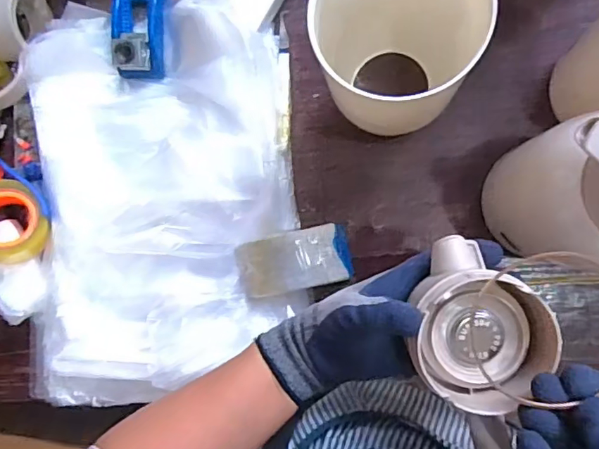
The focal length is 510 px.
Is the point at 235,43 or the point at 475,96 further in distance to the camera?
the point at 475,96

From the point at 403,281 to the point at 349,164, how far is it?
263 mm

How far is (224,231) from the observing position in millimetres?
597

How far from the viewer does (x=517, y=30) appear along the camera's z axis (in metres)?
0.603

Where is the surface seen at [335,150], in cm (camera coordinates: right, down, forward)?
(4.2, -8.8, 61.9)

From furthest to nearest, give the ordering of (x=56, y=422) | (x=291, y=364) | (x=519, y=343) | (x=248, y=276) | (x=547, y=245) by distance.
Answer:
1. (x=56, y=422)
2. (x=248, y=276)
3. (x=547, y=245)
4. (x=291, y=364)
5. (x=519, y=343)

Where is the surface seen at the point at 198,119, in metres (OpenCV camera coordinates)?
(-0.118, -0.122, 0.588)

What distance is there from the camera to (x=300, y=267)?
56.7cm

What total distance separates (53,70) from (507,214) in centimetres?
54.4

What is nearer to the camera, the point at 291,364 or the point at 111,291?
the point at 291,364

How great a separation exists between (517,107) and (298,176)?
26.0 centimetres

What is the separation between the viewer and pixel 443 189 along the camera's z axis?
595 millimetres

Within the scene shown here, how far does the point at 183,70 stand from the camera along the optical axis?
0.590 meters

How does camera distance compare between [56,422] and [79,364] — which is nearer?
[79,364]

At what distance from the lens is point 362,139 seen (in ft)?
2.042

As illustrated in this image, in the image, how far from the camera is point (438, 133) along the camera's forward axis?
2.022ft

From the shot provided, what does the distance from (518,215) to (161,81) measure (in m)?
0.434

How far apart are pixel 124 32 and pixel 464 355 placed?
20.29 inches

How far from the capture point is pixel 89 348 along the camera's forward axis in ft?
1.998

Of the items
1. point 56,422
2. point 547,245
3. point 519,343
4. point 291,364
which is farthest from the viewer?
point 56,422

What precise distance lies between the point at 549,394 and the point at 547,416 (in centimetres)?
1.3

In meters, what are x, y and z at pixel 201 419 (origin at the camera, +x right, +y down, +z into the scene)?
(-0.073, 0.143, 0.378)

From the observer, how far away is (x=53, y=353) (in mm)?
615
